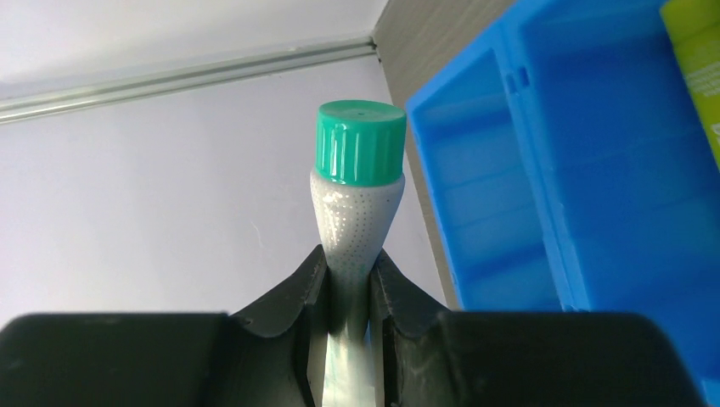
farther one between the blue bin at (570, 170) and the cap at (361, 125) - the blue bin
